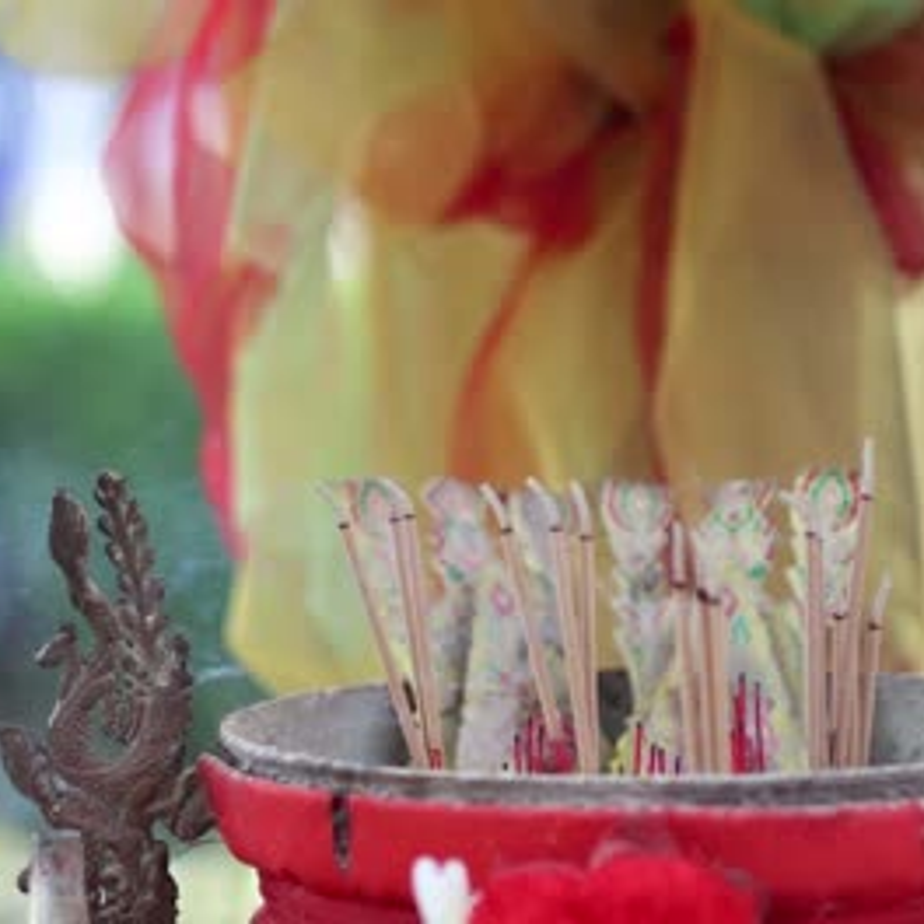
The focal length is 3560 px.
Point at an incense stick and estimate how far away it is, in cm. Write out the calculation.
Location: (859, 603)
Endpoints: (852, 757), (866, 439)
Span in the image = sqrt((866 - 852)**2 + (757 - 439)**2) = 318 px
Physical span ~ 22.5 cm
Depth = focal length * physical span / span in the image = 3560 * 22.5 / 318 = 251.9 cm
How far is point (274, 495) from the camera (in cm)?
330.0
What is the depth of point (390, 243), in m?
3.240
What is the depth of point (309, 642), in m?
3.286
